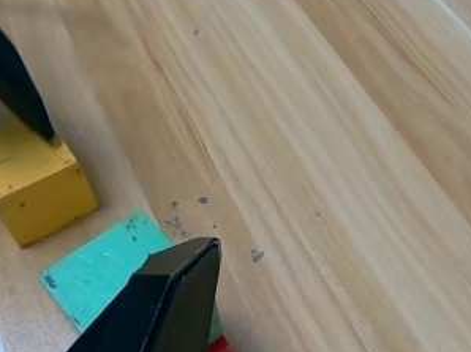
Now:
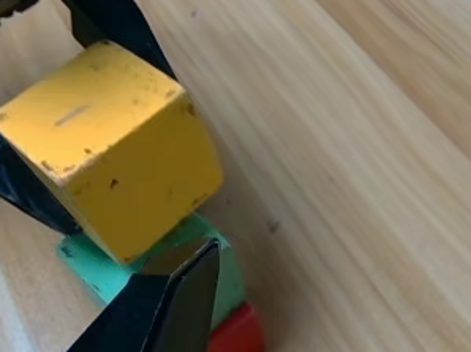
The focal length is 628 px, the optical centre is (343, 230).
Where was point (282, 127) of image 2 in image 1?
[273, 154]
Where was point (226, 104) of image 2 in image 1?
[221, 127]
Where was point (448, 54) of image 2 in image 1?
[442, 95]
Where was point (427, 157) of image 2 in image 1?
[413, 197]
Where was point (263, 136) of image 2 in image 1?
[254, 162]
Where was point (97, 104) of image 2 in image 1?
moved
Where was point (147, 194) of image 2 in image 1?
moved
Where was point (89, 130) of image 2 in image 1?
moved
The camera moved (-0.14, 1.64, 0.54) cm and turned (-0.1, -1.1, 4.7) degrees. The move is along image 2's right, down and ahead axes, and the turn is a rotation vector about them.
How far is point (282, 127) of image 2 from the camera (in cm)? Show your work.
Same point in image 1: (273, 154)
Lens distortion: small
Corrected for the turn = (273, 154) rotated by (0.1, 1.1, -4.7) degrees = (279, 159)
Disparity in y = 159 - 127 = 32 px
Pixels from centre = 159 - 230 = -71 px
Depth = (focal length * move down - pixels from centre * move ahead) / disparity = (628 * 1.64 - (-71) * 0.54) / 32 = (1029.92 - (-38.34)) / 32 = 1068.26 / 32 = 33.4 cm
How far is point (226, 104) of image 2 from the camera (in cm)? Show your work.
Same point in image 1: (221, 127)
Lens distortion: small
Corrected for the turn = (221, 127) rotated by (0.1, 1.1, -4.7) degrees = (225, 136)
Disparity in y = 136 - 104 = 32 px
Pixels from centre = 136 - 230 = -94 px
Depth = (focal length * move down - pixels from centre * move ahead) / disparity = (628 * 1.64 - (-94) * 0.54) / 32 = (1029.92 - (-50.76)) / 32 = 1080.68 / 32 = 33.8 cm
